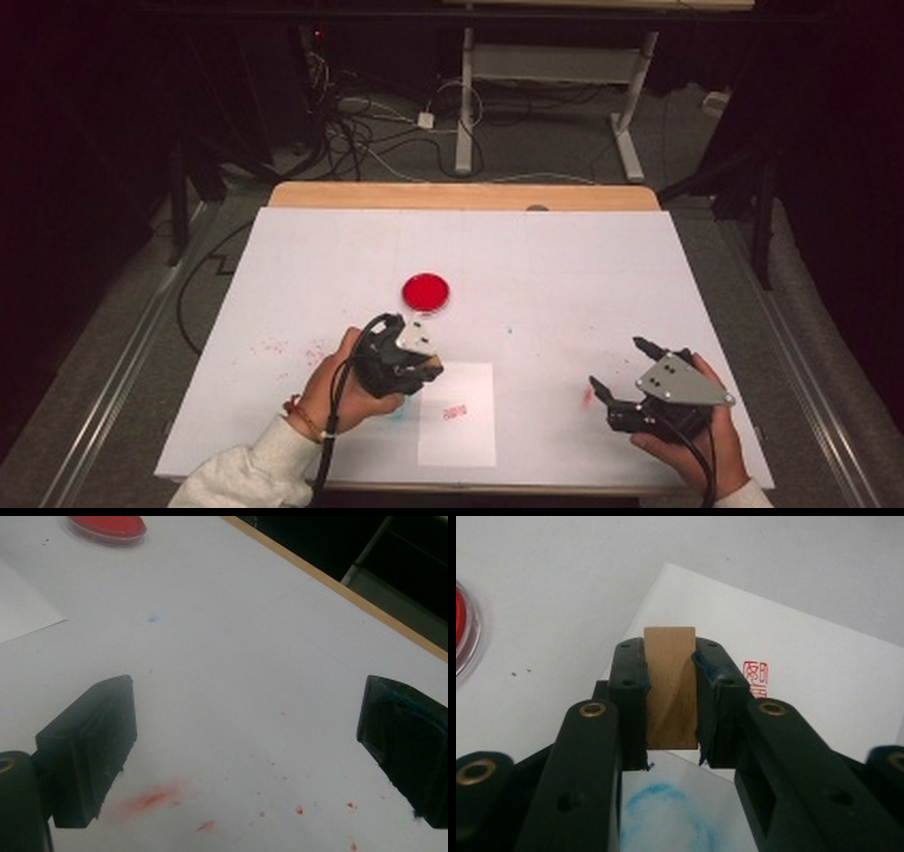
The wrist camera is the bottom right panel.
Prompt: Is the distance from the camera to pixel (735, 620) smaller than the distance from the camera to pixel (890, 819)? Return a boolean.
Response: False

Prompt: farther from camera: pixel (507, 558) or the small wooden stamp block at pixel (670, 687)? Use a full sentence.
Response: Between the small wooden stamp block at pixel (670, 687) and pixel (507, 558), the one that lies farther from the camera is pixel (507, 558).

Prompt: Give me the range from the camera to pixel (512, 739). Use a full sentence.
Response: Along the camera's viewing axis, pixel (512, 739) is 0.158m out.

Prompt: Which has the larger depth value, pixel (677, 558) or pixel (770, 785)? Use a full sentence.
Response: Between pixel (677, 558) and pixel (770, 785), the one lying at greater depth is pixel (677, 558).

